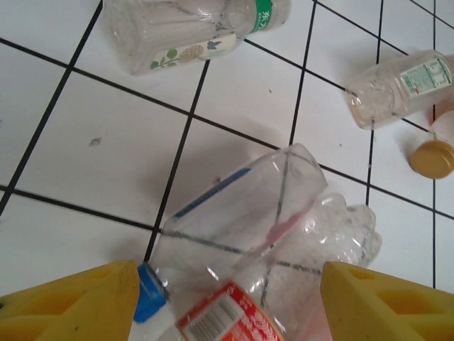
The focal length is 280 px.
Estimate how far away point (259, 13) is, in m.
0.24
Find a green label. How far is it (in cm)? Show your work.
Location: (430, 76)
Endpoints: (421, 65), (432, 90)
Size in the image = √((432 - 421)² + (90 - 65)²) = 27 px
Physical size ≈ 2.8 cm
Distance from the camera = focal length × physical size / size in the image = 280 × 2.8 / 27 = 29.0 cm
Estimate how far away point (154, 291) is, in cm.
16.7
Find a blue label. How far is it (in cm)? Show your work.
Location: (243, 170)
Endpoints: (174, 218), (247, 168)
Size in the image = √((247 - 174)² + (218 - 168)²) = 88 px
Physical size ≈ 6.3 cm
Distance from the camera = focal length × physical size / size in the image = 280 × 6.3 / 88 = 20.0 cm
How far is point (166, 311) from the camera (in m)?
0.20
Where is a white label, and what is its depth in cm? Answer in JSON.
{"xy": [211, 49], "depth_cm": 22.8}
